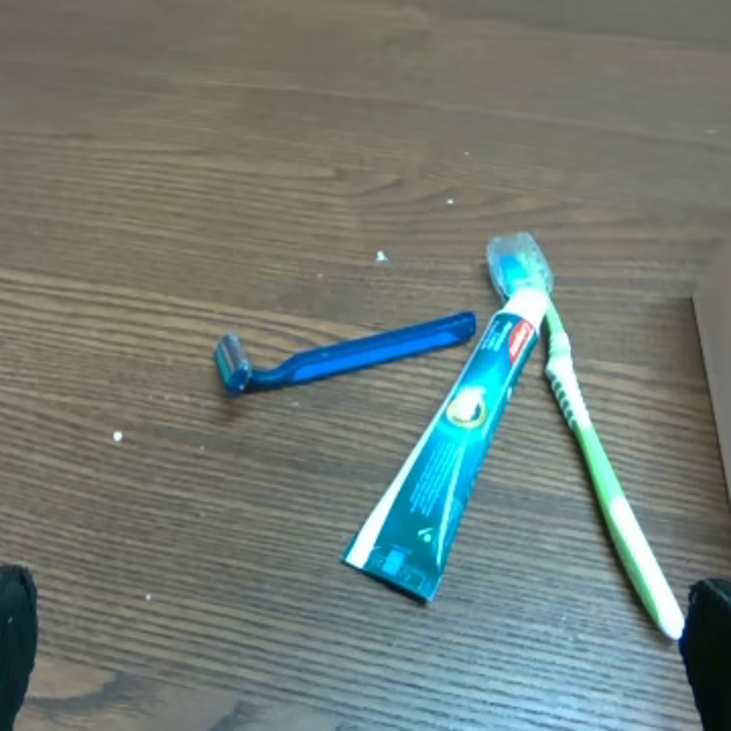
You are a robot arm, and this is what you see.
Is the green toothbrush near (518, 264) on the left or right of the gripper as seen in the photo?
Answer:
right
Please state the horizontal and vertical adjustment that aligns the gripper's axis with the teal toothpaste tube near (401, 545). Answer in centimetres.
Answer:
1.2 cm right, 8.0 cm down
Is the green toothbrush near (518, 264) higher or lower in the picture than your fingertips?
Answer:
higher
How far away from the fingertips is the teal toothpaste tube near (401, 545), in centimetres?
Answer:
13.2 cm
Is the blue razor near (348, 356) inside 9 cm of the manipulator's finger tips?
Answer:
no
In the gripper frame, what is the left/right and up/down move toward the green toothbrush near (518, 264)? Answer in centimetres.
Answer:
7.2 cm right, 2.1 cm down
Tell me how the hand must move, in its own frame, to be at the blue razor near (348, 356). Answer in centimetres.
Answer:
0.7 cm left, 4.7 cm down, 18.4 cm forward
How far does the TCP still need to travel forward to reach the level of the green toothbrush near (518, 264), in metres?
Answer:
0.230 m
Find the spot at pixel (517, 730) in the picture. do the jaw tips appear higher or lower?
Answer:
higher
